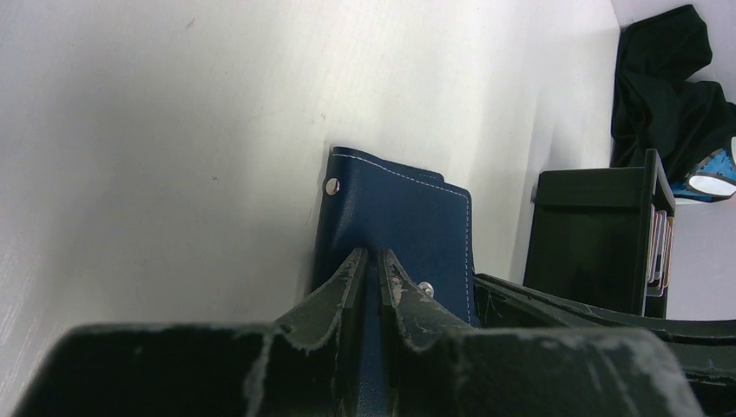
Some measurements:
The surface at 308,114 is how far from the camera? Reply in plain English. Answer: The distance between the lens and the surface at 308,114 is 14.3 cm.
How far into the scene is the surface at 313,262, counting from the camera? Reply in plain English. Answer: The camera sees the surface at 313,262 at a depth of 14.6 cm.
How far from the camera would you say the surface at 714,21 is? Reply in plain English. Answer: The photo places the surface at 714,21 at a depth of 44.5 cm.
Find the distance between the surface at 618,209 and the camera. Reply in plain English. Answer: The distance between the lens and the surface at 618,209 is 25.8 cm.
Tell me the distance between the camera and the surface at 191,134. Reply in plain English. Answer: Along the camera's viewing axis, the surface at 191,134 is 11.2 cm out.
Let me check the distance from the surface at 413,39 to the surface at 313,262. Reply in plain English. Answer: The real-world distance between the surface at 413,39 and the surface at 313,262 is approximately 12.0 cm.
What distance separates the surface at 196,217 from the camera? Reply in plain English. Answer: Along the camera's viewing axis, the surface at 196,217 is 11.4 cm out.
